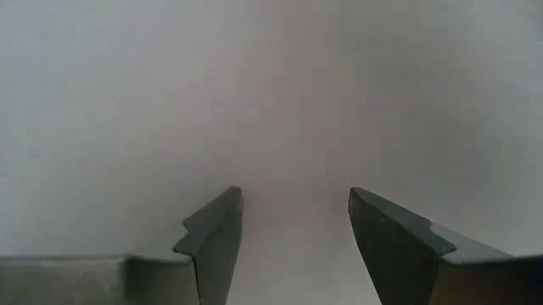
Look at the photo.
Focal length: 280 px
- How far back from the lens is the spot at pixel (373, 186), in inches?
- It's 4.6 inches away.
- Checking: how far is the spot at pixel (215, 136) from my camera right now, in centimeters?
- About 10.0 centimeters.
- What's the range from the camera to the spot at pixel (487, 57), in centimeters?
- 13.6 centimeters from the camera.
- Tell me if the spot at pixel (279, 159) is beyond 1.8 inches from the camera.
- Yes
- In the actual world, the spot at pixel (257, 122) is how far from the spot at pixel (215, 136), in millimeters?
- About 17 millimeters, straight-line.
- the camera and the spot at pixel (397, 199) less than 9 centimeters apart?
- No
